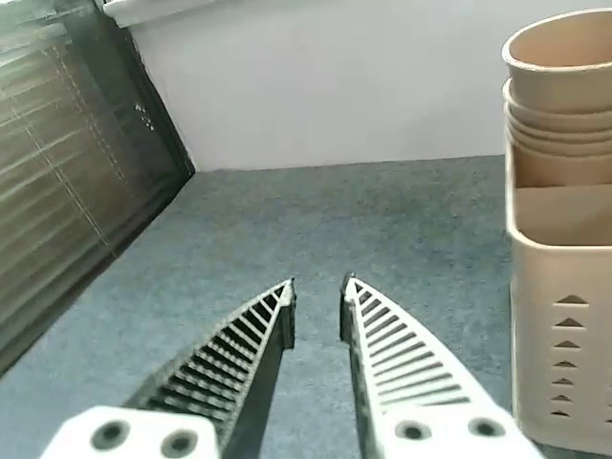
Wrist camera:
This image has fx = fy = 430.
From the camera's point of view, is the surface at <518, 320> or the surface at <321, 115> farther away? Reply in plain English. The farther one is the surface at <321, 115>.
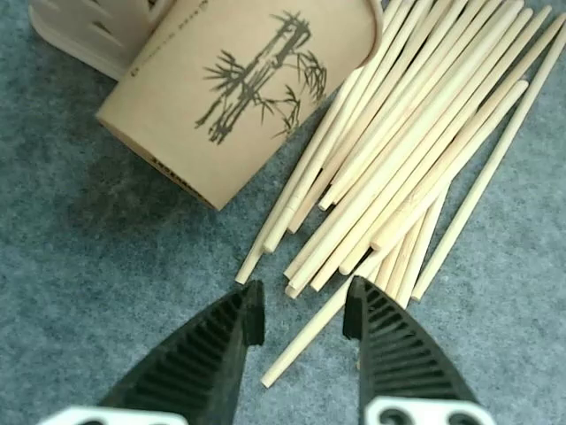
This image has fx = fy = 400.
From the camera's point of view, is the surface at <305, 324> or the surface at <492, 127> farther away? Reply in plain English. The farther one is the surface at <492, 127>.
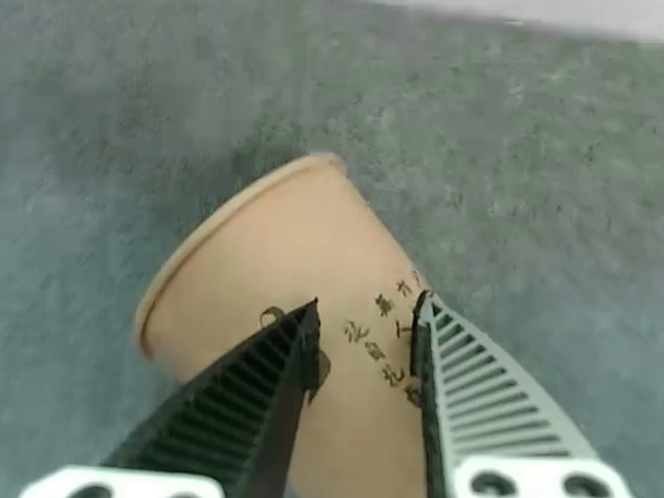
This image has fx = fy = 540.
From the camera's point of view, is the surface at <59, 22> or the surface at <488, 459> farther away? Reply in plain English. The farther one is the surface at <59, 22>.
